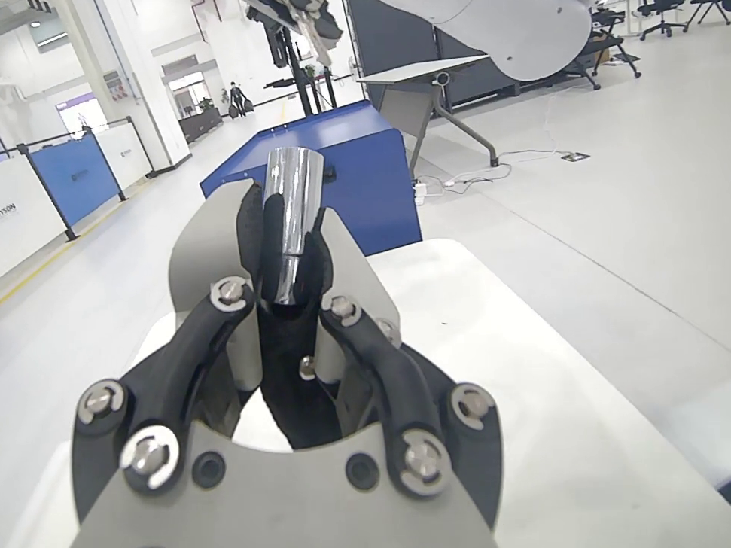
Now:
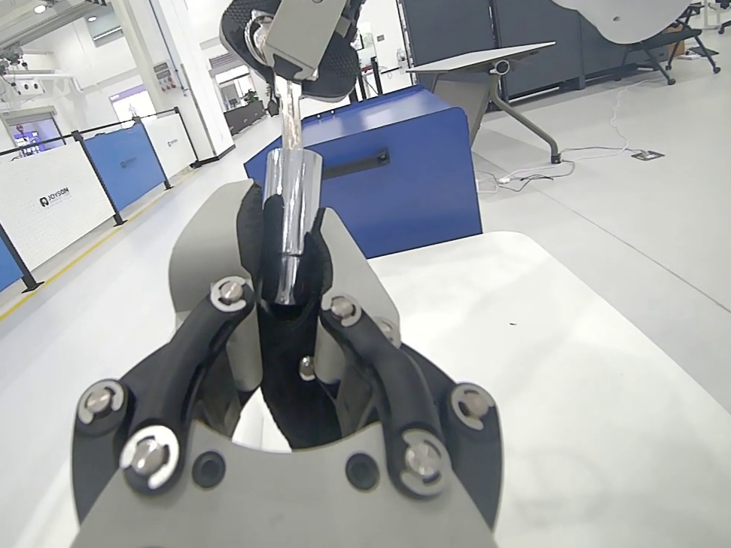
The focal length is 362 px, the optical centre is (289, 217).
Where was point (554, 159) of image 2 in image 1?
[493, 163]
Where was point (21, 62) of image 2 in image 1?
out of view
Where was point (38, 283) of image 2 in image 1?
out of view
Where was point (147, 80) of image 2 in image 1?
[97, 89]
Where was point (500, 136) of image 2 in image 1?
[445, 141]
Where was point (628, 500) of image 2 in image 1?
[536, 471]
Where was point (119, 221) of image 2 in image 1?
[71, 237]
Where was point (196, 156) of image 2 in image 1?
[151, 166]
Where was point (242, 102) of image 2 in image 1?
[198, 110]
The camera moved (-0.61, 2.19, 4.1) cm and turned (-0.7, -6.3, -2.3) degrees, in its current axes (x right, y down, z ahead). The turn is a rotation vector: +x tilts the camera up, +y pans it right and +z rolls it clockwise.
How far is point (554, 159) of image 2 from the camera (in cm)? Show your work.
In image 1: (493, 163)
Lens distortion: too large to triangulate
Depth: about 223.4 cm
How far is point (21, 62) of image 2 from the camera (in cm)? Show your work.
In image 1: out of view, so can't triangulate
Depth: about 546.5 cm
